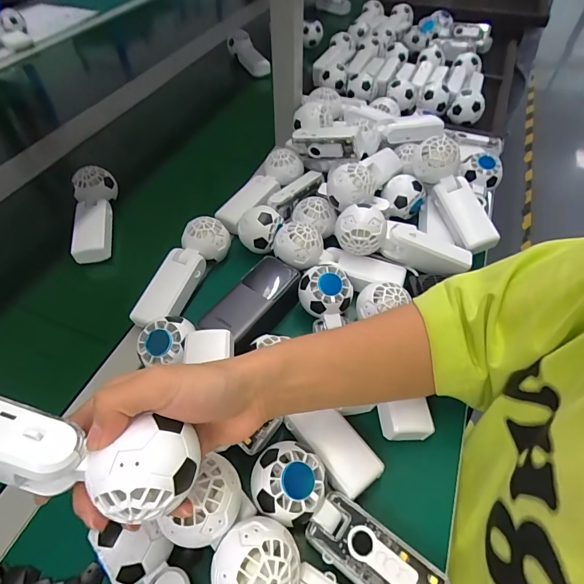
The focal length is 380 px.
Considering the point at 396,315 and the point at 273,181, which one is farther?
the point at 273,181

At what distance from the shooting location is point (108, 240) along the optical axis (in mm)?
537

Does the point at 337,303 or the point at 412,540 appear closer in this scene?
the point at 412,540

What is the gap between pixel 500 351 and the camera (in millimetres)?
300

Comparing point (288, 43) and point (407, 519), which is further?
point (288, 43)

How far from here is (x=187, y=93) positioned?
0.980 meters

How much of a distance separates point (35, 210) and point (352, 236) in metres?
1.091

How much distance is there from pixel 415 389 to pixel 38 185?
1.219 metres

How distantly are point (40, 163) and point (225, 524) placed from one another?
118.5cm

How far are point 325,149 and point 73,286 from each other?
402 millimetres

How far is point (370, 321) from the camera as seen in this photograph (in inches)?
13.06

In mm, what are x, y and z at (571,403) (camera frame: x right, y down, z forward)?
(174, 70, 236)

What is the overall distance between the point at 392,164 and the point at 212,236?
289mm

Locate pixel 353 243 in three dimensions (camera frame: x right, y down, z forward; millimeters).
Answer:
(75, -59, 457)

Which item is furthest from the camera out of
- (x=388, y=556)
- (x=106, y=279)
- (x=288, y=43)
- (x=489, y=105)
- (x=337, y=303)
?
(x=489, y=105)

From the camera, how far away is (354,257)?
0.484m

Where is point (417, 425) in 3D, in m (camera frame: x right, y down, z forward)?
(0.117, 0.125, 0.353)

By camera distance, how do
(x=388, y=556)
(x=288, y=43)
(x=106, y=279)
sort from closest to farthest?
(x=388, y=556)
(x=106, y=279)
(x=288, y=43)

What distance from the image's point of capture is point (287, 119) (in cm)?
65.7

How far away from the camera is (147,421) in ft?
0.714

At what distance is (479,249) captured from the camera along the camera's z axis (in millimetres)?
486

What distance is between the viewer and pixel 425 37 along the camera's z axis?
2.966ft

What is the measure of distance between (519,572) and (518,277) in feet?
0.684
